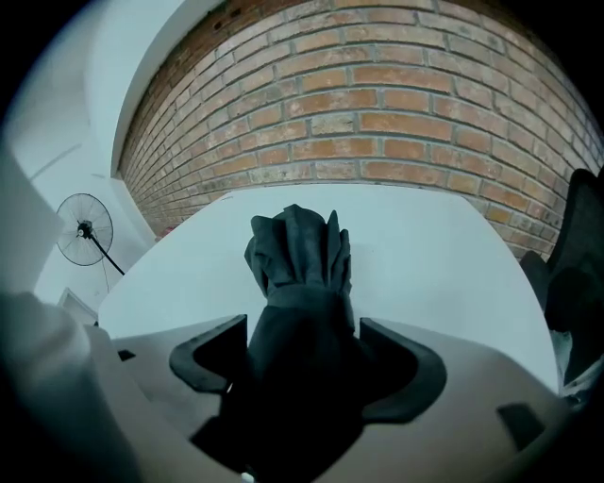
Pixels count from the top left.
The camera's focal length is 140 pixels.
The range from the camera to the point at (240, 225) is 291mm.
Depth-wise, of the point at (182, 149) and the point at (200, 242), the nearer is the point at (200, 242).
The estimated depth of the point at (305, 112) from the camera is 283mm.
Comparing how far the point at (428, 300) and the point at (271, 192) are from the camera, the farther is the point at (271, 192).
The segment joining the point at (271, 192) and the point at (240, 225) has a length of 171mm.
